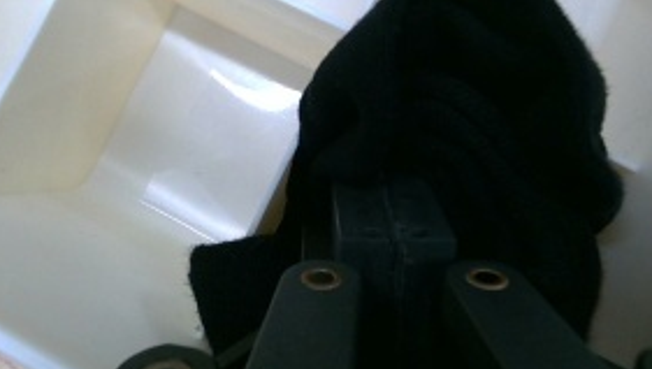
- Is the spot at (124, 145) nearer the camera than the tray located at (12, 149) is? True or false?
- false
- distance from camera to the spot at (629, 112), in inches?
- I'd estimate 4.2 inches.
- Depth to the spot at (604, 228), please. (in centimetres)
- Somewhere near 8.2 centimetres.
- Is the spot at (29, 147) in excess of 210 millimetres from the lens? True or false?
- false
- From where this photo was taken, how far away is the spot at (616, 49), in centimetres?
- That's 12.9 centimetres.
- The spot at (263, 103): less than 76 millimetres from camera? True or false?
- false
